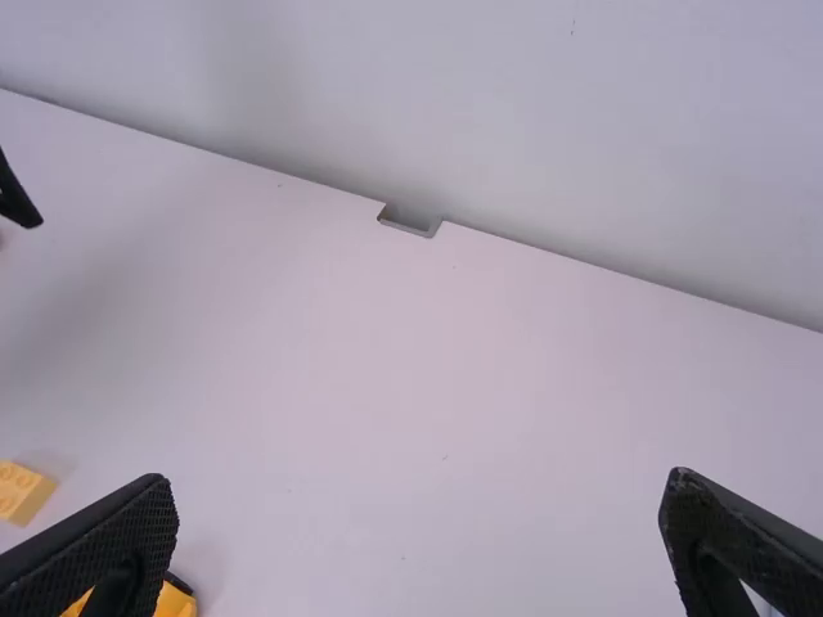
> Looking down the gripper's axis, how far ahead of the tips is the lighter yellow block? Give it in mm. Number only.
183
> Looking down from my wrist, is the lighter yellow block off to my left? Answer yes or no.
Yes
